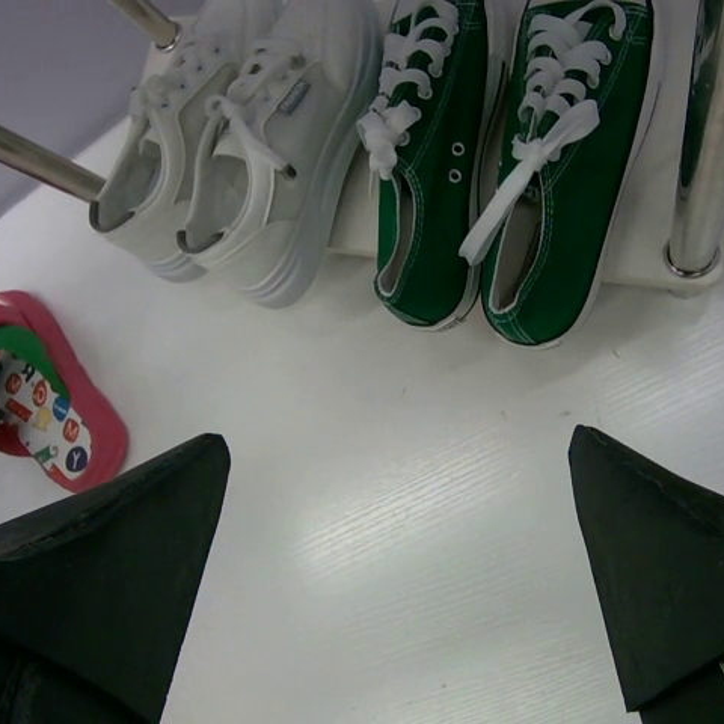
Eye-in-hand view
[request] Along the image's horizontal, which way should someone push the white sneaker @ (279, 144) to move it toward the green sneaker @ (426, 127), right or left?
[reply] right
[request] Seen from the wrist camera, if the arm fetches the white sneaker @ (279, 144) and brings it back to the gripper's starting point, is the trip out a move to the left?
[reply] yes
